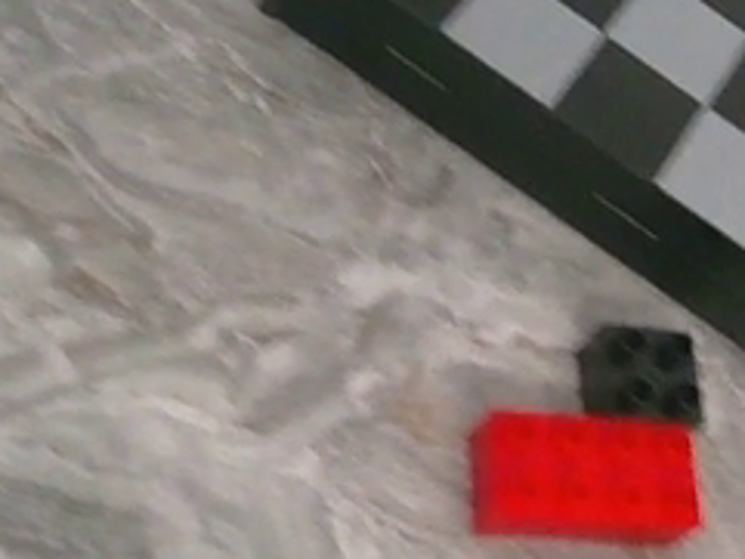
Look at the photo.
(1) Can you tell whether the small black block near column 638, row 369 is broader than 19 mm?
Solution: Yes
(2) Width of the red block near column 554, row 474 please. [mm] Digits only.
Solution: 34
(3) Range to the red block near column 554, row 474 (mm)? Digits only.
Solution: 336
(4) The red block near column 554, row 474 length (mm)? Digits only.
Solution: 65
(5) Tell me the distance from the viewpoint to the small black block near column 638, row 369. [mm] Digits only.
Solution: 364
